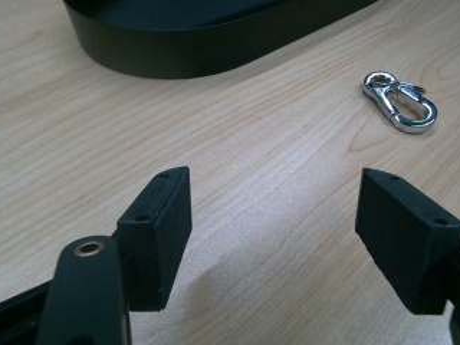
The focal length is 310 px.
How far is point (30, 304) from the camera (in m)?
0.059
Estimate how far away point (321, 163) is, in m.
0.153
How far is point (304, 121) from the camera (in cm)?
17.2
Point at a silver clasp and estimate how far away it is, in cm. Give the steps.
Pixel: (398, 101)
Opposite edges: (384, 115), (414, 84)
Apparent span = √((414 - 384)² + (115 - 84)²) = 43 px
Physical span ≈ 2.5 cm
Depth = focal length × physical span / apparent span = 310 × 2.5 / 43 = 18.0 cm
